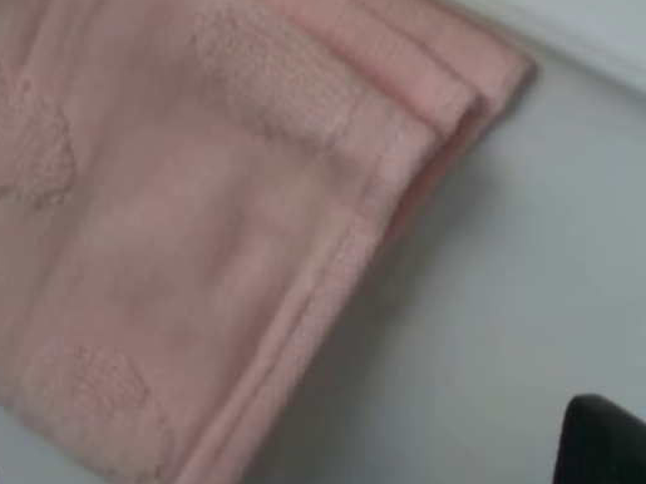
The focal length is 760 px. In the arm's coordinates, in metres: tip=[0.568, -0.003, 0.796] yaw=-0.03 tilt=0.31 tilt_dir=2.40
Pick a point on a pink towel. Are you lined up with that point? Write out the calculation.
Pink towel: pixel (128, 174)
Where the gripper would land: (296, 339)
Gap right in the image ≈ -0.039 m
Gap up in the image ≈ 0.031 m
Image right, in the arm's axes = (cos(yaw), sin(yaw)) = (cos(-0.03), sin(-0.03)) = (1.000, -0.030)
Image up, in the arm's axes = (-sin(yaw), cos(yaw)) = (0.030, 1.000)
Move = gap right × image right + gap up × image up = -0.039 × (1.000, -0.030) + 0.031 × (0.030, 1.000) = (-0.038, 0.032) m
Goal = tip + move = (0.568, -0.003) + (-0.038, 0.032) = (0.530, 0.029) m
Distance to move = √((-0.038)² + 0.032²) = 0.050 m
Lined up (within 0.02 m)? 0.050 ≥ 0.02, so no
